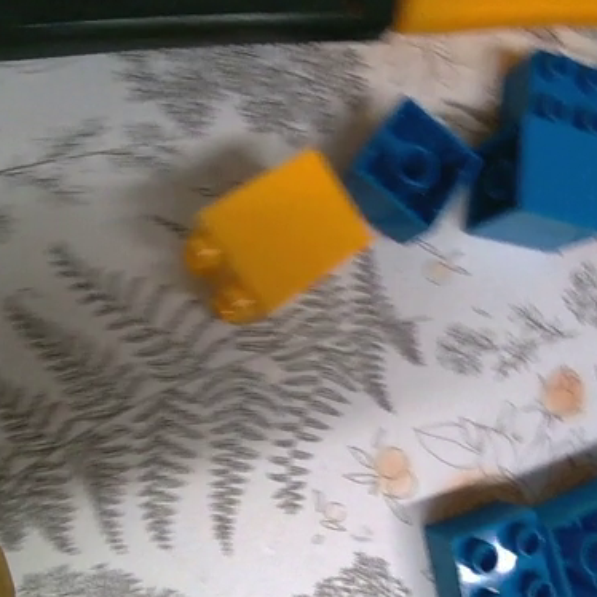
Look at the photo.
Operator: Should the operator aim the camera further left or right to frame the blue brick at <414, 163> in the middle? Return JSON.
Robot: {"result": "right"}
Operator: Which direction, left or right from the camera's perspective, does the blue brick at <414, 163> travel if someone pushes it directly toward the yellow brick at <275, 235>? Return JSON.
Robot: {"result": "left"}
